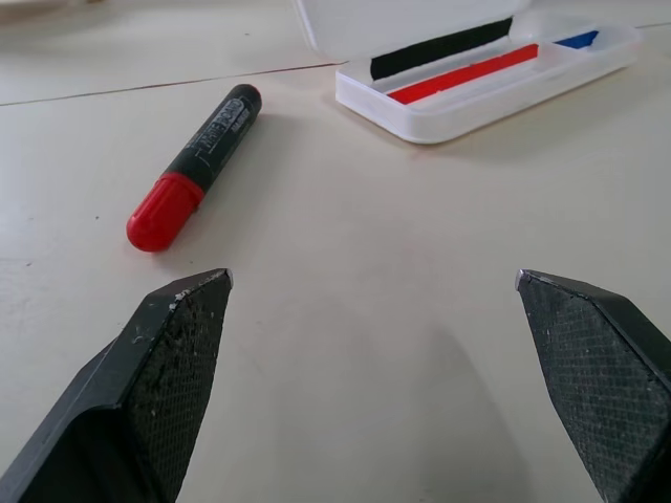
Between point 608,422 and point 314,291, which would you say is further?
point 314,291

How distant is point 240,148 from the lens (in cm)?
21.6

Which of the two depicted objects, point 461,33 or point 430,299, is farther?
point 461,33

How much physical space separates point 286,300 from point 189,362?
0.220ft

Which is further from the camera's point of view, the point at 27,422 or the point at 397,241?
the point at 397,241

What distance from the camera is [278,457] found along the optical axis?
0.331 feet

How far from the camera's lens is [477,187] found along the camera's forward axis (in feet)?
0.601

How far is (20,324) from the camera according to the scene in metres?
0.139

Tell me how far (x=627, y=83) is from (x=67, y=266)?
1.042 ft

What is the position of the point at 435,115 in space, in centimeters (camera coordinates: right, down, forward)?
(4.7, -6.4, 19.3)

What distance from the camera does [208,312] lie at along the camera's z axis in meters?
0.086

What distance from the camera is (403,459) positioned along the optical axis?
0.341ft

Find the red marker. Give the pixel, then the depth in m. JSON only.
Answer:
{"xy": [194, 169], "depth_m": 0.179}

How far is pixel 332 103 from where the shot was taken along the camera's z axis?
0.247 m

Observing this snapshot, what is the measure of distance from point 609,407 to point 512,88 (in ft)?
0.598

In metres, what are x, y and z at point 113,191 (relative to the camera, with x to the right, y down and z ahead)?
(-0.103, -0.029, 0.193)

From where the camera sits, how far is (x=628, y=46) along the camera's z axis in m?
0.251

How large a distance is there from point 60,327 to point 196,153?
0.290 ft
